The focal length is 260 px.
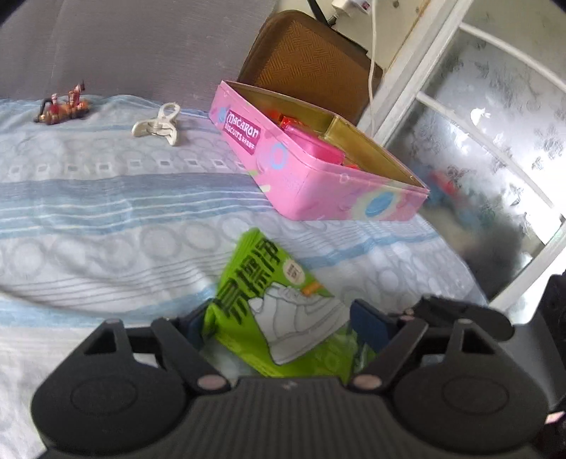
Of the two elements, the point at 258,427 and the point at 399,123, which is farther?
the point at 399,123

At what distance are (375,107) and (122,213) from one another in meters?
0.65

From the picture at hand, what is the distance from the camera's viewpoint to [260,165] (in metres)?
0.29

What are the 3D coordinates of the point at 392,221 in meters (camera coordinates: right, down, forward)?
(0.160, -0.032, 0.389)

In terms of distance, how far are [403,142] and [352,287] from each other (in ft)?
1.81

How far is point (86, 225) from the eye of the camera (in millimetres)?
144

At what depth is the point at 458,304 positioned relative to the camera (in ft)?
0.60

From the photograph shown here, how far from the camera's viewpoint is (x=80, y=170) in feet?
0.57

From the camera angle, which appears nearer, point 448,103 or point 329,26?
point 329,26

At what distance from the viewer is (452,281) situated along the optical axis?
1.124 feet

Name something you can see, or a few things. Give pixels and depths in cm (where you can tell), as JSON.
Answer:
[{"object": "soft blue patterned bedsheet", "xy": [105, 211], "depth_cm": 16.2}, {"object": "small reddish figurine", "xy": [61, 107]}, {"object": "open pink tin", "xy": [318, 190], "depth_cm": 25.2}, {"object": "white plastic clip", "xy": [157, 123], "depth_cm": 26.9}]

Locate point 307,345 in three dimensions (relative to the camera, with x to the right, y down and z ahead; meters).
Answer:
(0.010, 0.058, 0.138)

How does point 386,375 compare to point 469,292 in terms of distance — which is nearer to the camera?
point 386,375

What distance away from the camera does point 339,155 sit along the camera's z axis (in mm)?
358

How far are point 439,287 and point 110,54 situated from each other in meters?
0.59

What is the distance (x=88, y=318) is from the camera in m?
0.10

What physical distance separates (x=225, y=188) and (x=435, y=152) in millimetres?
548

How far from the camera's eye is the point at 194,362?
66 millimetres
